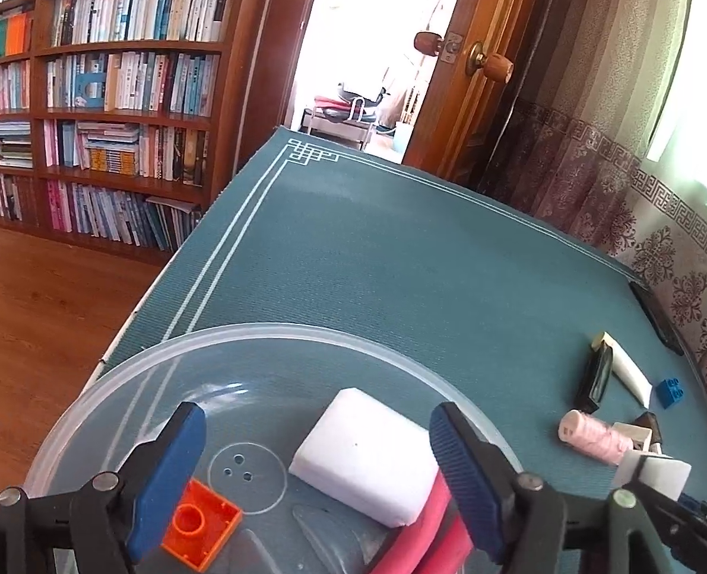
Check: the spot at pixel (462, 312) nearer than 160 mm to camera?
No

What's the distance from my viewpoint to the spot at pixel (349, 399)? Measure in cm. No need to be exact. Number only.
16

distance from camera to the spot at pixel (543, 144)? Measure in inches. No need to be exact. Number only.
30

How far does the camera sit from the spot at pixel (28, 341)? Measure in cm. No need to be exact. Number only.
81

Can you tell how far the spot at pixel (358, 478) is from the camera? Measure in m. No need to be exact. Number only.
0.14

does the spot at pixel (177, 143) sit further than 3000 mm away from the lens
No

